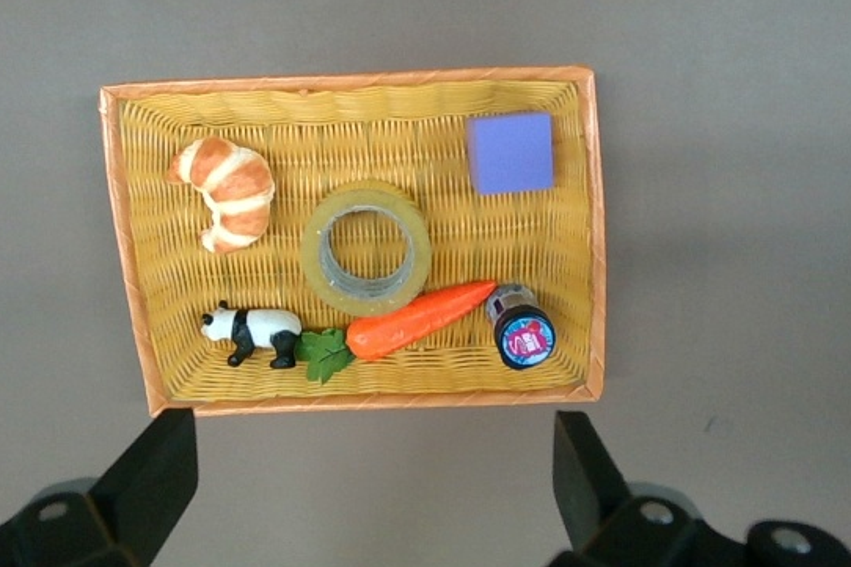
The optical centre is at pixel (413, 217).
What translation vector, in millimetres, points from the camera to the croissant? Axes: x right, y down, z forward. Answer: (-150, -32, 503)
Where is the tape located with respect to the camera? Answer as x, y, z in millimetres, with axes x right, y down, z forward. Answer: (-51, 68, 526)
